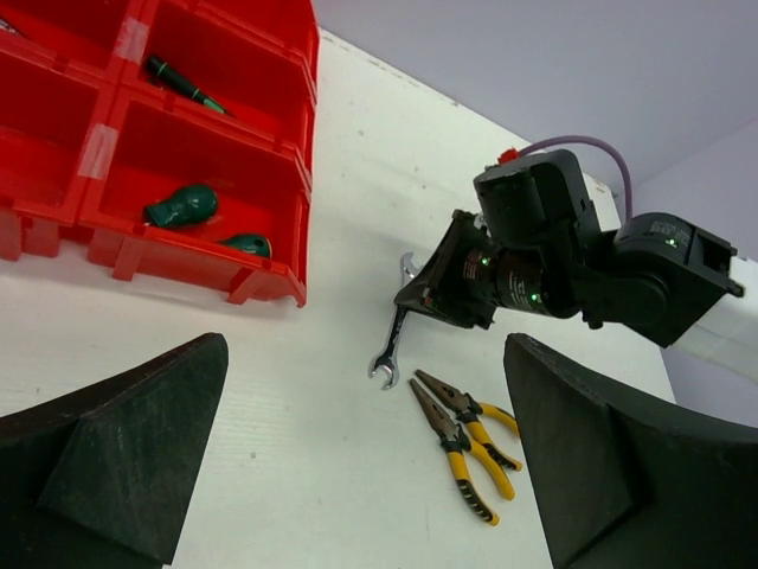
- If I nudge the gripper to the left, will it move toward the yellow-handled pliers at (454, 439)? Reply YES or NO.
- NO
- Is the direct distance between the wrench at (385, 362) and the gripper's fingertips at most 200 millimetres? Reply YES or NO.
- NO
